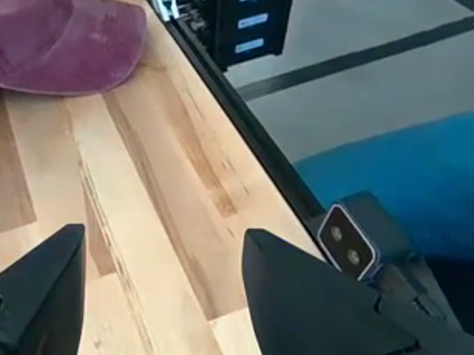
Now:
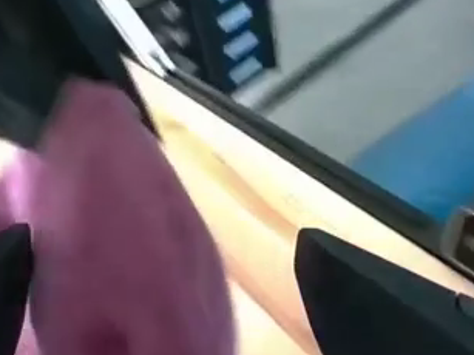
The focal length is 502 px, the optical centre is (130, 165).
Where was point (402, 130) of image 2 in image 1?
[361, 144]
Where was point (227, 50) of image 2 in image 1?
[240, 21]
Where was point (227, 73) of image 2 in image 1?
[232, 41]
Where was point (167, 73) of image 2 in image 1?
[170, 19]
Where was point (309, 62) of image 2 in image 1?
[325, 59]
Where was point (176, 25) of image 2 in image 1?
out of view
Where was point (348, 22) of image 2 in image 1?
[376, 34]
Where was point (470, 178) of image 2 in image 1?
[397, 203]
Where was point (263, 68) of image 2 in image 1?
[266, 48]
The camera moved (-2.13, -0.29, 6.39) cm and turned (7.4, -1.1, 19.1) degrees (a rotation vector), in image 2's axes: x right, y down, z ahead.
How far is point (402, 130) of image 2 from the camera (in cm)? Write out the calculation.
Match in image 1: (361, 144)
Lens distortion: small
Corrected for the turn = (361, 144) rotated by (-7.4, 1.1, -19.1) degrees = (362, 131)
Shift in x = 362 - 402 = -40 px
Pixels from centre = 362 - 130 = 232 px
Depth = (focal length · move right - pixels from centre · move ahead) / shift = (502 · (-2.13) - 232 · 6.39) / (-40) = (-1069.26 - 1482.48) / (-40) = -2551.74 / (-40) = 63.8 cm
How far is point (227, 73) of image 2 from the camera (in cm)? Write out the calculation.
Match in image 1: (232, 41)
Lens distortion: small
Corrected for the turn = (232, 41) rotated by (-7.4, 1.1, -19.1) degrees = (204, 79)
Shift in x = 204 - 227 = -23 px
Pixels from centre = 204 - 130 = 74 px
Depth = (focal length · move right - pixels from centre · move ahead) / shift = (502 · (-2.13) - 74 · 6.39) / (-23) = (-1069.26 - 472.86) / (-23) = -1542.12 / (-23) = 67.0 cm
